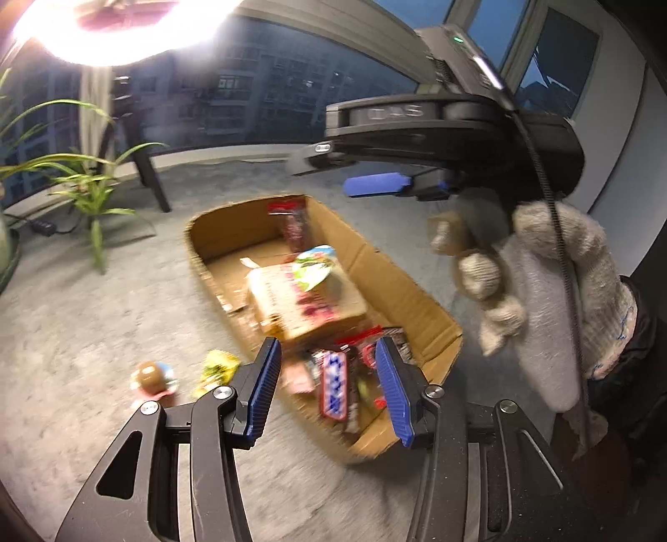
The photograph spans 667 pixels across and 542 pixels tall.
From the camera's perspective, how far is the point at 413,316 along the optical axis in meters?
0.25

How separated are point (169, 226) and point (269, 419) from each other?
0.26 metres

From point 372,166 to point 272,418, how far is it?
64.5 cm

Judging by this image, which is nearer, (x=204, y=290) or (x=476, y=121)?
(x=476, y=121)

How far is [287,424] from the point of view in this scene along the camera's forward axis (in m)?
0.18

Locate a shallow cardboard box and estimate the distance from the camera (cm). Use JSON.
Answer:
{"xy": [421, 300], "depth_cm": 24.4}

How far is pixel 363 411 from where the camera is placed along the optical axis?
0.647ft

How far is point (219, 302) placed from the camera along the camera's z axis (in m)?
0.17

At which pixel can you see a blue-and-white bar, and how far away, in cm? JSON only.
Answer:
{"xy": [334, 386], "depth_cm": 18.3}

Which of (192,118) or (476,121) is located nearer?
(476,121)

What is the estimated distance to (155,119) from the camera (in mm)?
287

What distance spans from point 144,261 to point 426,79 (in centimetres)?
82.0

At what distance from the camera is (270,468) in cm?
14.7

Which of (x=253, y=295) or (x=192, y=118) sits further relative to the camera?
(x=192, y=118)

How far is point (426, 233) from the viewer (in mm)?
471

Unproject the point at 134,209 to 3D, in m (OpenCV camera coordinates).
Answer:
(-0.272, -0.095, 0.275)

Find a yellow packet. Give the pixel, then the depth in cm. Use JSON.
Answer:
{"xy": [217, 369], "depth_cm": 18.5}

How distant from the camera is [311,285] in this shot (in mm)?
215

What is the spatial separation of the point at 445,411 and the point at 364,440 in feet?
0.46

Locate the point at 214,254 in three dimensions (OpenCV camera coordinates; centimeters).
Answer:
(-12.6, -2.6, 26.1)

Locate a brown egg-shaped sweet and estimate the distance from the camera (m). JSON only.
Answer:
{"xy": [152, 375], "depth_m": 0.149}
